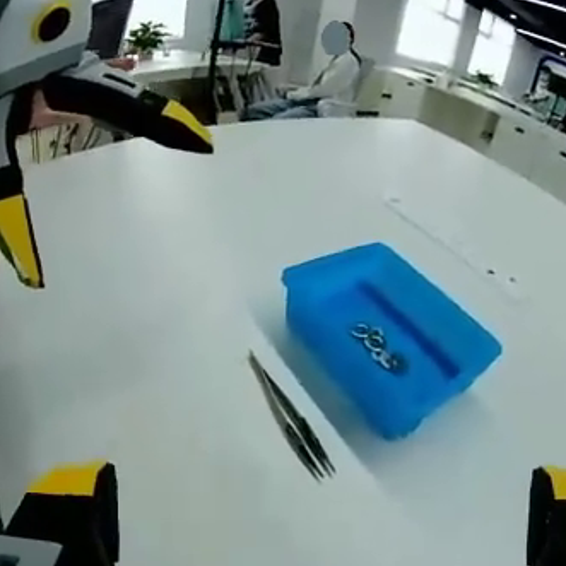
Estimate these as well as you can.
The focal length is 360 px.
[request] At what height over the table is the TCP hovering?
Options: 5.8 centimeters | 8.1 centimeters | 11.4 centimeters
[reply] 11.4 centimeters
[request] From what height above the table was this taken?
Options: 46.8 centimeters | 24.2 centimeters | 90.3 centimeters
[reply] 24.2 centimeters
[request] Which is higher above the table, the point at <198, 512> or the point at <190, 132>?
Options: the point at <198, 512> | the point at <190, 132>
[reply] the point at <190, 132>
